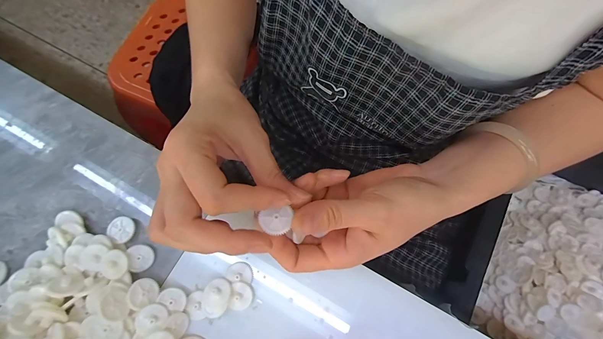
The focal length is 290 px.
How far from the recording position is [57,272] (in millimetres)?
224

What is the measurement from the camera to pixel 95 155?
0.876 ft

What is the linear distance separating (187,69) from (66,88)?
950 millimetres

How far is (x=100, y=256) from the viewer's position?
0.223m

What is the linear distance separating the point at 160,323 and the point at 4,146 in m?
0.227

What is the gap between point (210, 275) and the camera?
23.7cm

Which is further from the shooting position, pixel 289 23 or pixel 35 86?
pixel 35 86

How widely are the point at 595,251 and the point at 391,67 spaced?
1.287ft

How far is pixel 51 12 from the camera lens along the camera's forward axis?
1343 mm

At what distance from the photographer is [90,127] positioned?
0.901 feet

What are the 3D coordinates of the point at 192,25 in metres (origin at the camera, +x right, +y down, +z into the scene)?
(-0.113, -0.150, 0.302)

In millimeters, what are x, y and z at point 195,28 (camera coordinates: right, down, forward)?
(-109, -145, 298)

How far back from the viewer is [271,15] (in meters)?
0.242

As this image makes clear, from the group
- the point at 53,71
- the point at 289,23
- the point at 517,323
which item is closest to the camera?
the point at 289,23

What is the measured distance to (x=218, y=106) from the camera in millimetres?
199

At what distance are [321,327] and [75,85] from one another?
4.551 feet

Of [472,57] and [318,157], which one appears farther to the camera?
[318,157]

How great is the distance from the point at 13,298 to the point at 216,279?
0.149m

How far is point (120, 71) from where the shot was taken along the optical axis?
0.607m

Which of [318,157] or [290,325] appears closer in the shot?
[290,325]

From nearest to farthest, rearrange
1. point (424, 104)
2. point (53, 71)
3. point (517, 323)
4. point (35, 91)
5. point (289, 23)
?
point (424, 104) → point (289, 23) → point (35, 91) → point (517, 323) → point (53, 71)

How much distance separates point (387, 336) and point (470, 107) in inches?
7.04

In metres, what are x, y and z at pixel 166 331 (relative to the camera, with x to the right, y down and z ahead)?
(-0.098, 0.117, 0.210)
